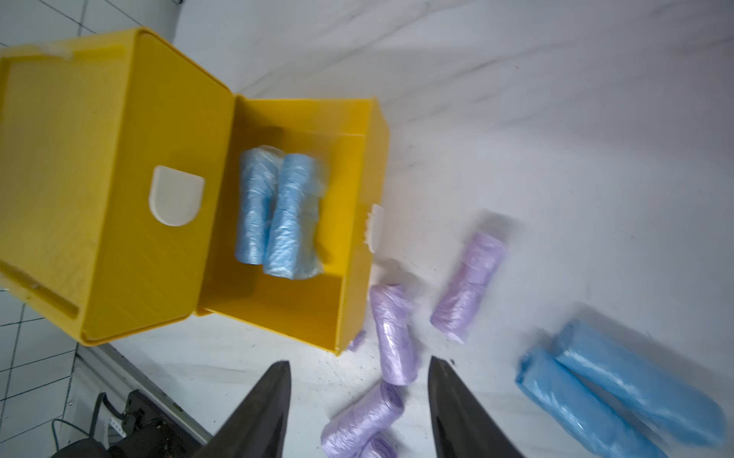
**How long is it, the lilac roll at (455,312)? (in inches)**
4.0 in.

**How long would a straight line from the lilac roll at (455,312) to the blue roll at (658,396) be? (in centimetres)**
15.6 cm.

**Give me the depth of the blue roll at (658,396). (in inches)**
7.9 in.

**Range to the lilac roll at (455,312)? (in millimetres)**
257 mm.

